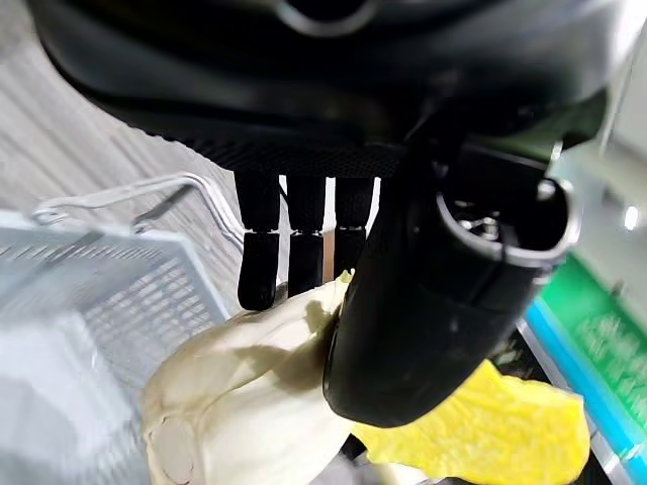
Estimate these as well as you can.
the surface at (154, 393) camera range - 109 millimeters.
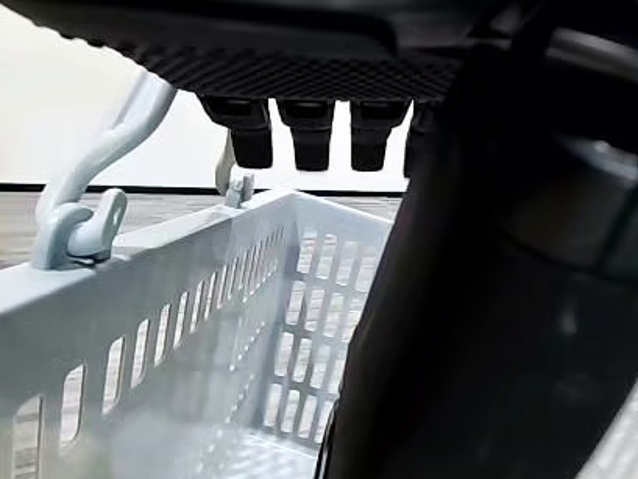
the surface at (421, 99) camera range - 83 millimeters.
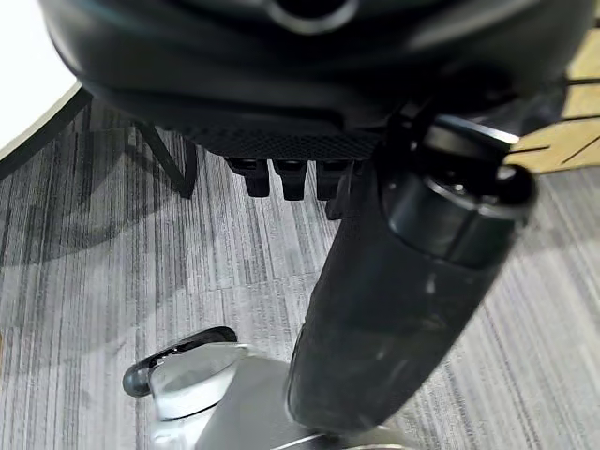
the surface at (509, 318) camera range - 670 millimeters.
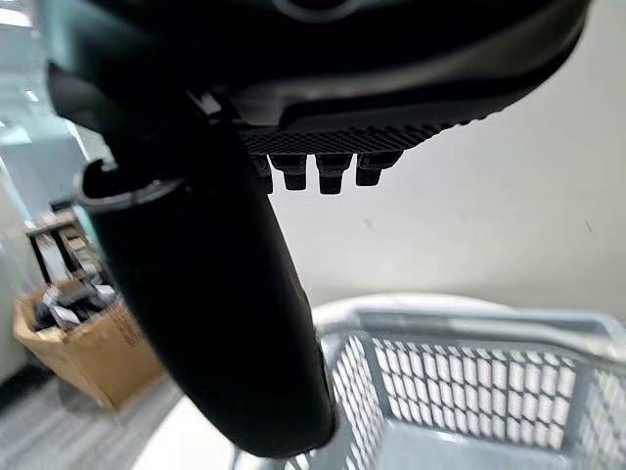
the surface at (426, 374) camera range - 359 millimeters.
